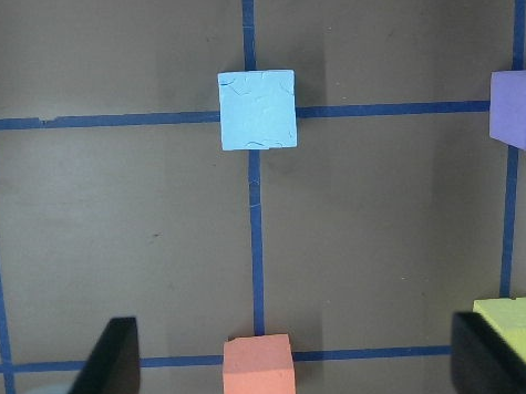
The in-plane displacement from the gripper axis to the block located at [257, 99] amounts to 1.0 centimetres to the left and 6.3 centimetres up.
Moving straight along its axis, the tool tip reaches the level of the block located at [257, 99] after 24.7 centimetres.
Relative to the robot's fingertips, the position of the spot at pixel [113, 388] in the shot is lower.
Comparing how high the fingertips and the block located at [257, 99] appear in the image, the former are lower.
